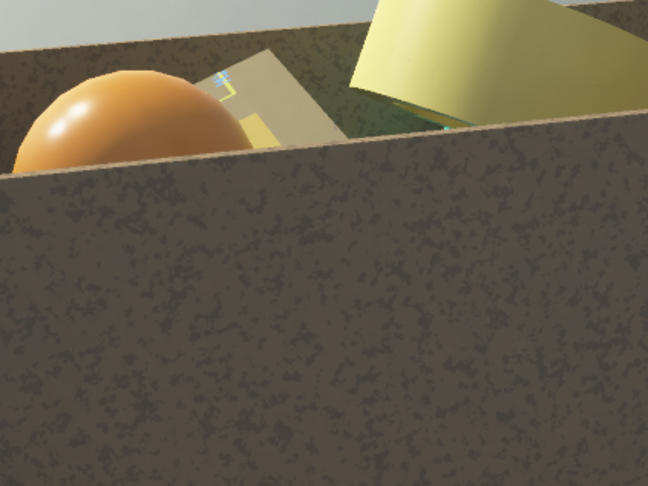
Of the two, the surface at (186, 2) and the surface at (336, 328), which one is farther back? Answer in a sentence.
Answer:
It's the surface at (186, 2).
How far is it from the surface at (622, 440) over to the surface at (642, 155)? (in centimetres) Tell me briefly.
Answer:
8 cm
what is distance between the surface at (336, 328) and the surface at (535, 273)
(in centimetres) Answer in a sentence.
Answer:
That's roughly 6 cm.
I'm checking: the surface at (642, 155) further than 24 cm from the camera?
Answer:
Yes
